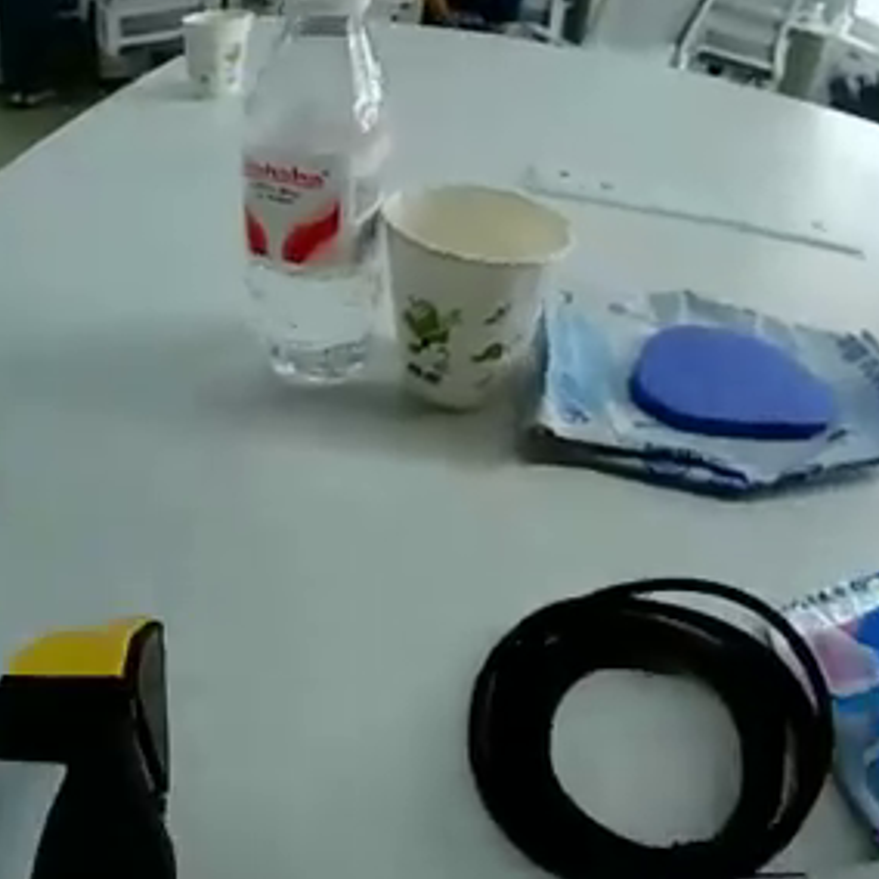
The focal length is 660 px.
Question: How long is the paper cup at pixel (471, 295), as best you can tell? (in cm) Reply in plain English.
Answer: The overall length of the paper cup at pixel (471, 295) works out to 9.6 cm.

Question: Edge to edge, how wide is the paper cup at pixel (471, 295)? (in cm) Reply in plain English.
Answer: A gripper closing on the paper cup at pixel (471, 295) needs an opening of about 5.7 cm.

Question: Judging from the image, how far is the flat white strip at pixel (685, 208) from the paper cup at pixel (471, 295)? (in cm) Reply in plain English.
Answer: The segment joining the flat white strip at pixel (685, 208) and the paper cup at pixel (471, 295) has a length of 31.7 cm.

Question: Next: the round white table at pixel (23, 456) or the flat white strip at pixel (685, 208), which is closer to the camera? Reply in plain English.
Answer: From the camera's viewpoint, the closer of the round white table at pixel (23, 456) and the flat white strip at pixel (685, 208) is the round white table.

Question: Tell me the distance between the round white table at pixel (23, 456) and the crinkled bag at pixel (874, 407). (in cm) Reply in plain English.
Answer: The distance from the round white table at pixel (23, 456) to the crinkled bag at pixel (874, 407) is 40.9 cm.

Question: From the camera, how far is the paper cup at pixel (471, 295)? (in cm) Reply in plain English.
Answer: Relative to the camera, the paper cup at pixel (471, 295) sits at a depth of 24.2 cm.

